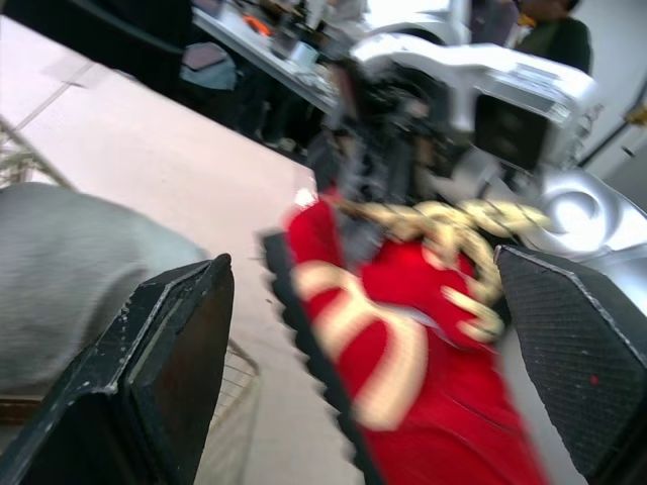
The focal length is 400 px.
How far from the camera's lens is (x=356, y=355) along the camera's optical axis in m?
0.136

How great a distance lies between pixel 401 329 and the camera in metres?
0.138

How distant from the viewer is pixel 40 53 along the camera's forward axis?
1.772 feet

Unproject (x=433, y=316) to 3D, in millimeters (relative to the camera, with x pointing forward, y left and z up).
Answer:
(138, -35, -26)

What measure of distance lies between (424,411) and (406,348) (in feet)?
0.068

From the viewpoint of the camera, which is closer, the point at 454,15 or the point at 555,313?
the point at 555,313

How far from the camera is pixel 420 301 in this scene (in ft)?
0.440

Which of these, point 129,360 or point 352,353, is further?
point 352,353

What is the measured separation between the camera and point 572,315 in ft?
0.238

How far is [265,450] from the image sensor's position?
0.313 metres

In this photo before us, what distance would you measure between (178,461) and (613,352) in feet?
0.236

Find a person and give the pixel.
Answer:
[546, 30]

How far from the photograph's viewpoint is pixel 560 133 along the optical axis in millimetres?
167

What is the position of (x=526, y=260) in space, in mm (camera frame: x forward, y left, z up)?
(90, -44, -4)

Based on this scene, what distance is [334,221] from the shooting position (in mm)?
173

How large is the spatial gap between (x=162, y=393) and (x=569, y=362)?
0.070 metres

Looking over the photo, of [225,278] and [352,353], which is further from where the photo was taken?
[352,353]

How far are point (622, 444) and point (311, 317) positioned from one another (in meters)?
0.102
